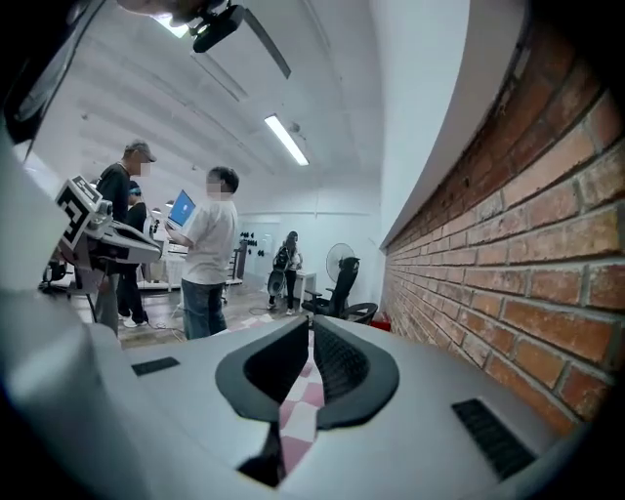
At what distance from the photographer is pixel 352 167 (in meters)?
3.029

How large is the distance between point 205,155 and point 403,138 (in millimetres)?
4958

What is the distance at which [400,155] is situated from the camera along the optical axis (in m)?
0.742

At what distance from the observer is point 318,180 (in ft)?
11.529

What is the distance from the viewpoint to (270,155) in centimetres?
324.2

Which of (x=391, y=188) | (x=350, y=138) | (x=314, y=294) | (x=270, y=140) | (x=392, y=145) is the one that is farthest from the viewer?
(x=270, y=140)

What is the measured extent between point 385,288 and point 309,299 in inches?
70.20

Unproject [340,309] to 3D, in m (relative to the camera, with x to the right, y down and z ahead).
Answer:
(0.334, 0.827, 1.771)

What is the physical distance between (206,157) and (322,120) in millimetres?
3704

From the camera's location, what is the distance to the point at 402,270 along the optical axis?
1208mm

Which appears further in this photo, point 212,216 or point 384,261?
point 384,261

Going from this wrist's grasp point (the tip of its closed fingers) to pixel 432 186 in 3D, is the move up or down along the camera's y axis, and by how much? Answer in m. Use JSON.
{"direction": "up", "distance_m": 0.293}

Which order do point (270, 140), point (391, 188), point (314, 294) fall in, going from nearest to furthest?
point (391, 188) → point (314, 294) → point (270, 140)

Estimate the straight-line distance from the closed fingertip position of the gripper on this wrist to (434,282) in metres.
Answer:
0.722

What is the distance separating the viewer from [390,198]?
1339mm

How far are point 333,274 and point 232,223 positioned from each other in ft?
7.677

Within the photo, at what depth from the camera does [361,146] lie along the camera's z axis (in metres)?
2.299

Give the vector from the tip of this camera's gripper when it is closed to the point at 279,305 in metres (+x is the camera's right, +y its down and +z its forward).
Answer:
(-0.730, 1.249, 2.859)

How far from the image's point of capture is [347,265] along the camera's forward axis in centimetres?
177.8

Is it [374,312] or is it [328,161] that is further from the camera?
[328,161]

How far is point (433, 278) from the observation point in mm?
570

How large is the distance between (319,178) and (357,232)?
1.687 meters

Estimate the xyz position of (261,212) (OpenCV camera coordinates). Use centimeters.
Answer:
(-154.8, -94.0, 409.8)

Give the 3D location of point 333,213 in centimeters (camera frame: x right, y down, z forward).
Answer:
(44.2, -71.5, 330.2)

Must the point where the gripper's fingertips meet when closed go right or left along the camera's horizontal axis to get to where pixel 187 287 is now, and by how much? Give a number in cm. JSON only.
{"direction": "left", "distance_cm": 86.9}

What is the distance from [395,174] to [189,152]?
5193 mm

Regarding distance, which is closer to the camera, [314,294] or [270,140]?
[314,294]
